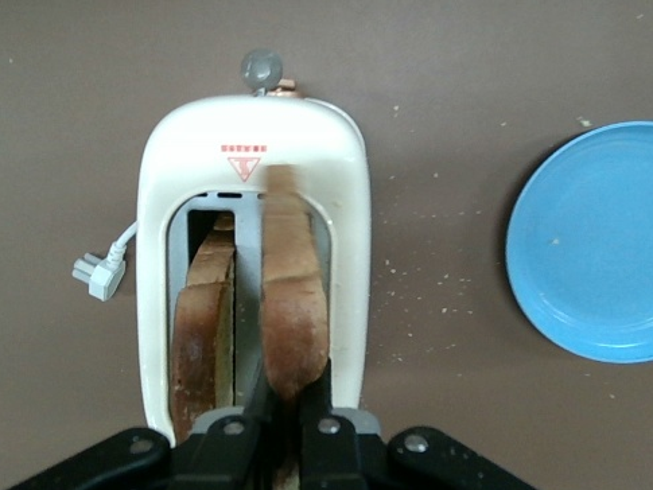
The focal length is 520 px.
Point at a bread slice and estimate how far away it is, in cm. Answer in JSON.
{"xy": [296, 345], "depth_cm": 13.7}
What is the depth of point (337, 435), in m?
0.114
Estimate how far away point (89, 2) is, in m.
0.419
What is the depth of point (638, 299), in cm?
43.7
